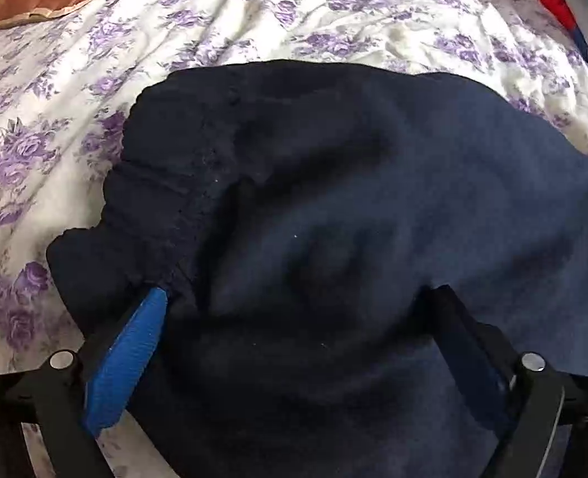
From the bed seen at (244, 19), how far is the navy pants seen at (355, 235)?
approximately 238 mm
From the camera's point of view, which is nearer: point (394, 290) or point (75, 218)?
point (394, 290)
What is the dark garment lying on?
A floral-patterned cloth
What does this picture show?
A gripper with two fingers is over a dark piece of clothing with a gathered edge, spread on a white cloth with purple flowers.
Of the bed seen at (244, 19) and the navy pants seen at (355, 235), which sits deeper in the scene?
the bed
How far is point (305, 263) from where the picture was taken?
approximately 100 mm
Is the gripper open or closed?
Open, fingers apart
